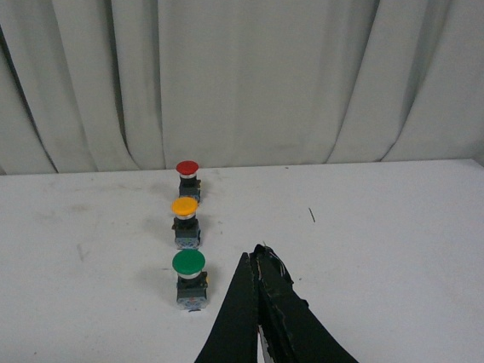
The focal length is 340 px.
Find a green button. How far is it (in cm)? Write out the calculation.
Pixel: (189, 262)
Endpoints: (172, 262), (204, 262)
Size in pixels = 204 - 172 = 32 px
Actual size: about 3.7 cm
Depth = focal length * actual size / size in pixels = 340 * 3.7 / 32 = 39.3 cm
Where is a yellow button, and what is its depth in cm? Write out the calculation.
Pixel: (186, 206)
Endpoints: (171, 206), (197, 206)
Size in pixels = 197 - 171 = 26 px
Actual size: about 3.7 cm
Depth = focal length * actual size / size in pixels = 340 * 3.7 / 26 = 48.4 cm
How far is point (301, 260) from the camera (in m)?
0.49
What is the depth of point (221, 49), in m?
0.55
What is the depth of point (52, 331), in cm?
41.1
